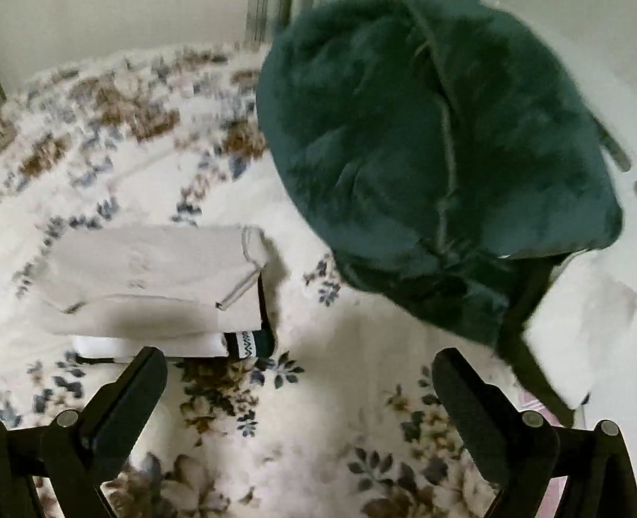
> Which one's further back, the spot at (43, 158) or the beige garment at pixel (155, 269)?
the spot at (43, 158)
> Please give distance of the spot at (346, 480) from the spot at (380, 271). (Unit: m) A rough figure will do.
about 0.38 m
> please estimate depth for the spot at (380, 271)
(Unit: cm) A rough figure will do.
about 59 cm
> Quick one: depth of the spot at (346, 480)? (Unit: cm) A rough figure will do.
about 42 cm
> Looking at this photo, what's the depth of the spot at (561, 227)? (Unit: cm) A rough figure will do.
about 37 cm
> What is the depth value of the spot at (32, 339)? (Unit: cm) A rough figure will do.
about 40 cm
